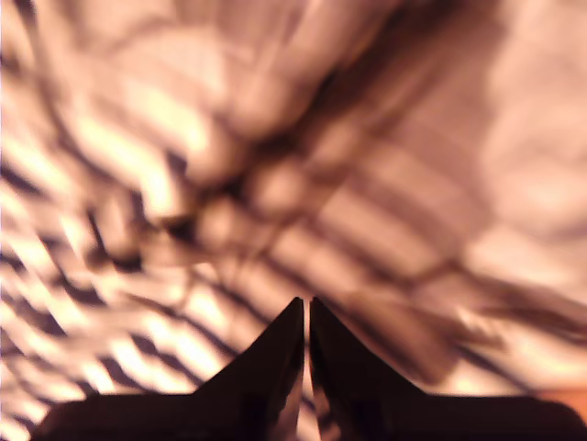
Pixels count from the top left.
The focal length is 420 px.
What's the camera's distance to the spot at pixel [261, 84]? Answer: The camera is 0.123 m from the spot at pixel [261, 84].
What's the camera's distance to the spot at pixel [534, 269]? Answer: The camera is 0.121 m from the spot at pixel [534, 269].
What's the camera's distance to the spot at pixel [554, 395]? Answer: The camera is 0.127 m from the spot at pixel [554, 395].
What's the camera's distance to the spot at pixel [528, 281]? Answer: The camera is 0.122 m from the spot at pixel [528, 281].
